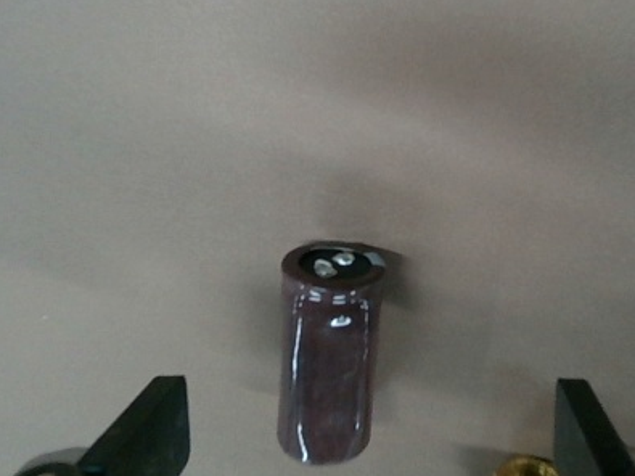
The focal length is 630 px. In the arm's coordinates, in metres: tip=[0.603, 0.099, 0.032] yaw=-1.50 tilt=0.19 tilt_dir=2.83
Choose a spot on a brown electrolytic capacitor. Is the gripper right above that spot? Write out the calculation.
Brown electrolytic capacitor: at (331, 279)
Spot straight below the gripper: (381, 366)
Offset right in the picture ≈ -0.013 m
Offset up in the picture ≈ 0.031 m
Picture right, in the arm's axes = (cos(yaw), sin(yaw)) = (cos(-1.50), sin(-1.50)) = (0.071, -0.997)
Picture up, in the arm's axes = (-sin(yaw), cos(yaw)) = (0.997, 0.071)
Move = offset right · picture right + offset up · picture up = -0.013 · (0.071, -0.997) + 0.031 · (0.997, 0.071) = (0.030, 0.015) m
New position = tip + move = (0.603, 0.099) + (0.030, 0.015) = (0.633, 0.114) m
Length of the move = √(0.030² + 0.015²) = 0.034 m
Lined up (within 0.02 m)? 0.034 ≥ 0.02, so no
